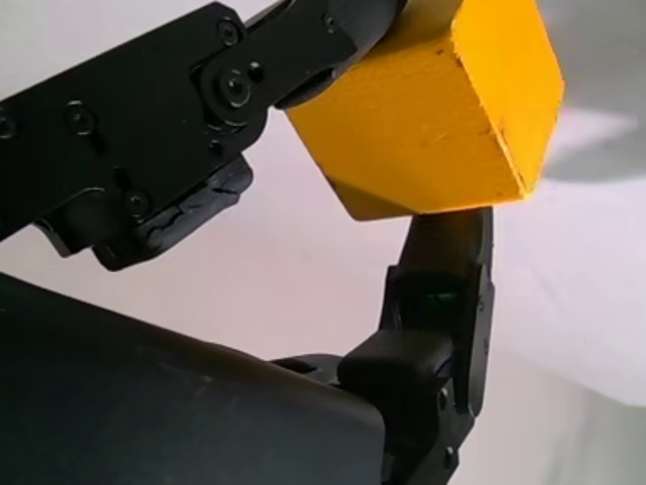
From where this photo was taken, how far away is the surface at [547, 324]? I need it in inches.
24.9 in

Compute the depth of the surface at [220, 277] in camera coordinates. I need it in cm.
66.2 cm

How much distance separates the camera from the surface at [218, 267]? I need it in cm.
66.2 cm

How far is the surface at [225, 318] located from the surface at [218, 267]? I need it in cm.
5.1 cm

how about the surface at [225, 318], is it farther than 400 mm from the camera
yes

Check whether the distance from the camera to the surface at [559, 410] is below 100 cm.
yes

